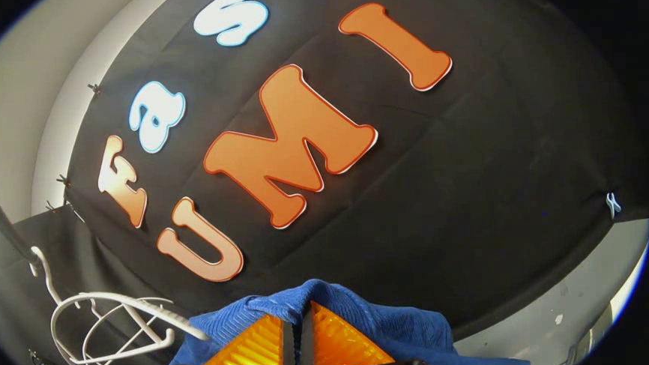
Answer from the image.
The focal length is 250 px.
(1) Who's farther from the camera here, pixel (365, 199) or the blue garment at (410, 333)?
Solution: I think pixel (365, 199).
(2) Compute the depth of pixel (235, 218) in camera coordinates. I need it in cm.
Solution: I'd estimate 62.6 centimetres.
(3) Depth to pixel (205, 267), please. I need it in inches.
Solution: Around 26.0 inches.
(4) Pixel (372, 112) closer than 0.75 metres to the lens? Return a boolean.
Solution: true
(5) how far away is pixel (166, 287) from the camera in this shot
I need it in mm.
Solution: Pixel (166, 287) sits about 693 millimetres away.
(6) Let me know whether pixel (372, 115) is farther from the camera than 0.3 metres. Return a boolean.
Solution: true
